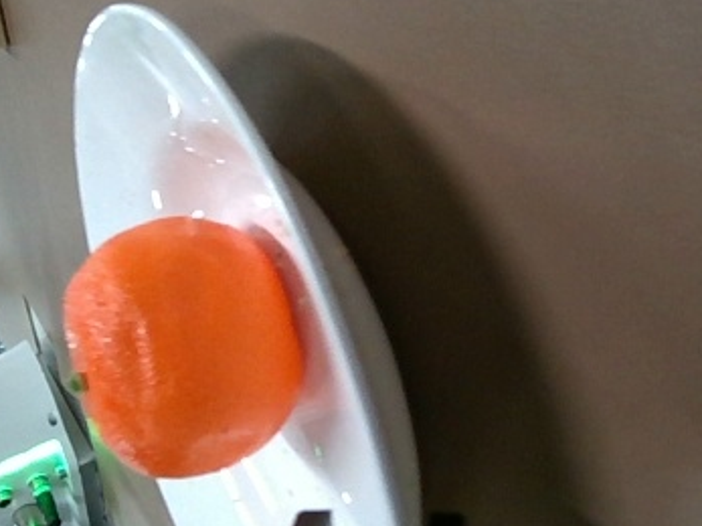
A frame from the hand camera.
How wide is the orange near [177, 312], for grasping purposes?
The breadth of the orange near [177, 312] is about 5.2 centimeters.
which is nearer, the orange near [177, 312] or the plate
Of the orange near [177, 312] and the plate, nearest the camera position is the orange.
